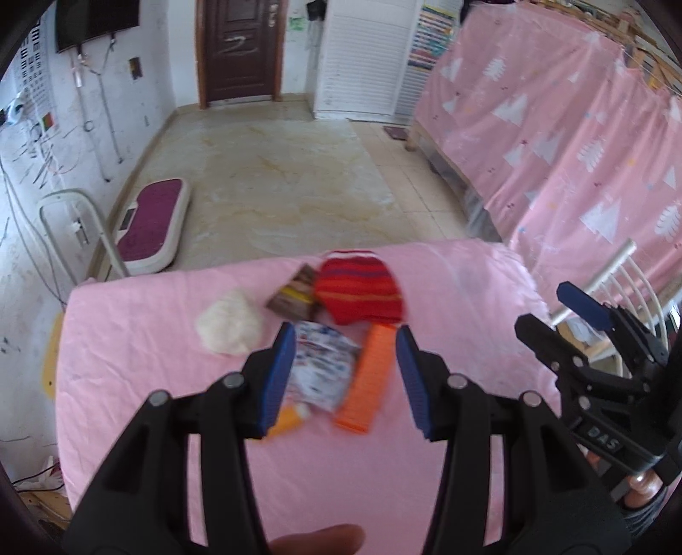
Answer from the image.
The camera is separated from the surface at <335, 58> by 166.3 centimeters.
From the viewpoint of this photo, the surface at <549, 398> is 19.3 centimeters away.
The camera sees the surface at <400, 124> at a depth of 229.6 centimeters.
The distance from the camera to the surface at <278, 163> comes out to 161.4 centimeters.
